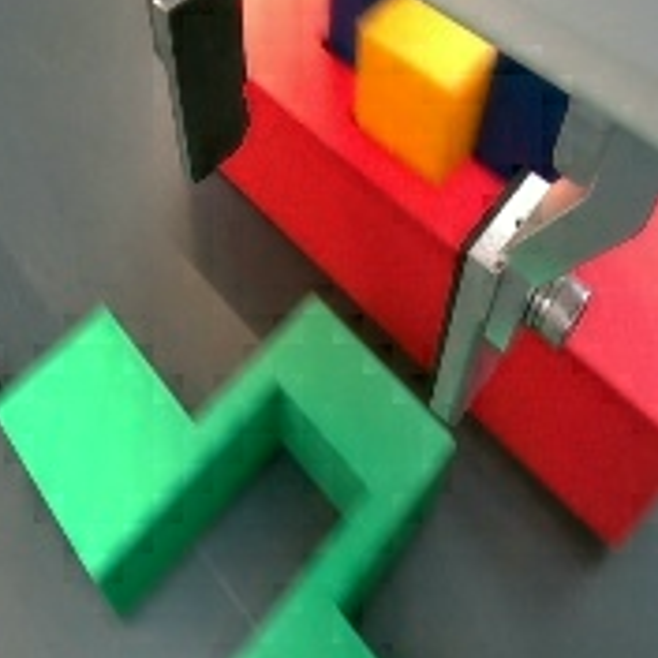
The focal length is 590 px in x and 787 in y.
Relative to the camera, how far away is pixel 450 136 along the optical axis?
0.623 ft

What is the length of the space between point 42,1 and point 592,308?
1.083ft

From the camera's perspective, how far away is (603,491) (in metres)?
0.185

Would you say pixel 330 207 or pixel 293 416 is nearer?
pixel 293 416

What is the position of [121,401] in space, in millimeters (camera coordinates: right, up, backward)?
(-67, -18, -184)

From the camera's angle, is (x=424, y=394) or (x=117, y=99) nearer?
(x=424, y=394)

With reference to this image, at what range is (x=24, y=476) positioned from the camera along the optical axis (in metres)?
0.202

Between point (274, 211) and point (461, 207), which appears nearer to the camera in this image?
point (461, 207)

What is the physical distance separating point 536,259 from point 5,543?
182mm

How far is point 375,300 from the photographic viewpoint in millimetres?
230

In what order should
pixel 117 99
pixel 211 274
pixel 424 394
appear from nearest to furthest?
pixel 424 394 → pixel 211 274 → pixel 117 99

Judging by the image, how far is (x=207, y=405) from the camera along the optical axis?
0.219 meters

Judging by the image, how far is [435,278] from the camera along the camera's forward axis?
199mm

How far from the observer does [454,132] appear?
0.190m

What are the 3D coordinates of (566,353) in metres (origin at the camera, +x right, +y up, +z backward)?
(0.068, -0.006, -0.172)

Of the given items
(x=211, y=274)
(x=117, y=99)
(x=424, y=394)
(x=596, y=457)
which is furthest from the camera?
(x=117, y=99)

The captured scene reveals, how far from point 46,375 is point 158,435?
0.142 ft

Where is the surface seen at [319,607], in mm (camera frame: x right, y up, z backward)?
(-3, -57, -157)

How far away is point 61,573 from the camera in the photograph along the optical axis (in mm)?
186

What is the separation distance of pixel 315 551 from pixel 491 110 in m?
0.123

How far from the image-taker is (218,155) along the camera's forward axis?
0.175 meters

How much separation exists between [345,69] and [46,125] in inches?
6.39

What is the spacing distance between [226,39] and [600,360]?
0.123 m
